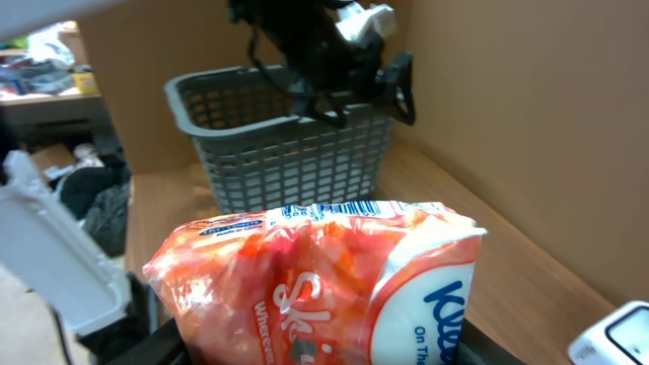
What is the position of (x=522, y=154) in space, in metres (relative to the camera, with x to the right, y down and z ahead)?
(0.423, -0.056, 0.686)

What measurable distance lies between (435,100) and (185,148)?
688 mm

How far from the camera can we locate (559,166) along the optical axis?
622 mm

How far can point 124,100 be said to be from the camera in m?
0.757

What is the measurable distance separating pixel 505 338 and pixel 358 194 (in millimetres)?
375

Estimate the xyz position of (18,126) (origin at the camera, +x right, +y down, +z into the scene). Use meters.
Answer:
(-1.615, -0.294, 1.738)

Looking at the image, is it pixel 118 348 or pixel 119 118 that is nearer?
pixel 118 348

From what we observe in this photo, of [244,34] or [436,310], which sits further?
[244,34]

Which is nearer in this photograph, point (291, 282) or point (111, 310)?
point (291, 282)

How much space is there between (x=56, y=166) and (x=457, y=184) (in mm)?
2011

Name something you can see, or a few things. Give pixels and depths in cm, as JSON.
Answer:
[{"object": "pack", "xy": [325, 284], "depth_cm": 6.5}]

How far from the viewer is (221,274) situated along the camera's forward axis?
0.063 m

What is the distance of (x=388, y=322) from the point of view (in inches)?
2.49

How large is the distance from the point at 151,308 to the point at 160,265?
415 millimetres

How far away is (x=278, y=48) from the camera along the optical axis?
0.303 meters

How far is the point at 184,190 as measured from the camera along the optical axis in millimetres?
818

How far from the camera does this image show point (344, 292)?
0.065m

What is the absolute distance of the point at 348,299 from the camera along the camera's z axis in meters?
0.064
